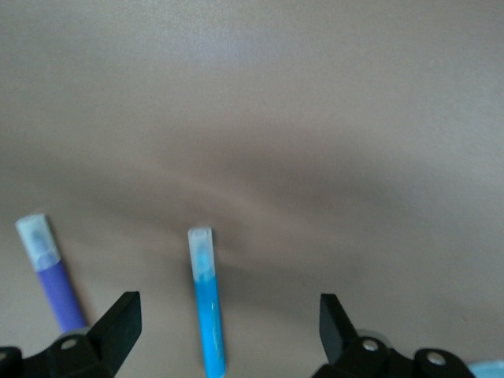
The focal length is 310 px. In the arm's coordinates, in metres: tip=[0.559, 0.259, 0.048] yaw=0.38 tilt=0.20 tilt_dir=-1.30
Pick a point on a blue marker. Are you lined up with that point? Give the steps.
Blue marker: at (200, 235)
Spot straight below the gripper: (239, 253)
Error right in the image ≈ -0.026 m
Error up in the image ≈ 0.016 m
Image right, in the arm's axes = (cos(yaw), sin(yaw)) = (cos(0.38), sin(0.38)) = (0.929, 0.371)
Image up, in the arm's axes = (-sin(yaw), cos(yaw)) = (-0.371, 0.929)
Move = error right · image right + error up · image up = -0.026 · (0.929, 0.371) + 0.016 · (-0.371, 0.929) = (-0.030, 0.005) m
New position = tip + move = (0.559, 0.259) + (-0.030, 0.005) = (0.529, 0.264) m
Distance to move = √((-0.030)² + 0.005²) = 0.030 m
Lined up (within 0.02 m)? 0.030 ≥ 0.02, so no
